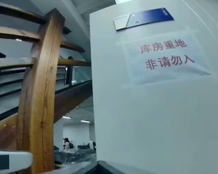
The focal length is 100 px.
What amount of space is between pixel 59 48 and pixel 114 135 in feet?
2.38

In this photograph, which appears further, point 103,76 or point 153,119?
point 103,76

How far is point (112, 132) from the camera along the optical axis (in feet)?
1.04

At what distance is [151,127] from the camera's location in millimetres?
291

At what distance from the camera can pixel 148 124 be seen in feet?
0.97

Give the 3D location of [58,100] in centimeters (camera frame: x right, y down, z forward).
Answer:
(-42.0, 10.5, 79.8)

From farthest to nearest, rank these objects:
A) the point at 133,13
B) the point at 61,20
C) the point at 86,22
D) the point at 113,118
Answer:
1. the point at 86,22
2. the point at 61,20
3. the point at 133,13
4. the point at 113,118

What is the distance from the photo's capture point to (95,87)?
1.325ft

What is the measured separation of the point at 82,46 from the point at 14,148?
49.32 inches

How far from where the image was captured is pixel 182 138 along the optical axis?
0.25 m

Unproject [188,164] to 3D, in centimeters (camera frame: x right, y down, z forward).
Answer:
(23.9, 20.9, 21.3)

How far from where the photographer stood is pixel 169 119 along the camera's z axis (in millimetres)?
285

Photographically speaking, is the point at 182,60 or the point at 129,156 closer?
the point at 129,156

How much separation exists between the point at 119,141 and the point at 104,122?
0.260ft

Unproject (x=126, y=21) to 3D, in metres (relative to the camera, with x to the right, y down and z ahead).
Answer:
(0.089, -0.326, 0.493)

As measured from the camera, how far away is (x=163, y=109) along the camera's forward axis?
0.30m

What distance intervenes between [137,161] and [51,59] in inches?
27.95

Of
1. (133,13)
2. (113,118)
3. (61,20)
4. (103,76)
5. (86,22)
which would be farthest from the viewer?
(86,22)

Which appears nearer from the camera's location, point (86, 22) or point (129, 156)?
point (129, 156)

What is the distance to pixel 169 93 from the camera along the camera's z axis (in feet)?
1.03

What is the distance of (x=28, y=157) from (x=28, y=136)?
37.0 centimetres

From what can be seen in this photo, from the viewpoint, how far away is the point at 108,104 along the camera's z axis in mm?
359

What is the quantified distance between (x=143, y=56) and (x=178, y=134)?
28.9 centimetres
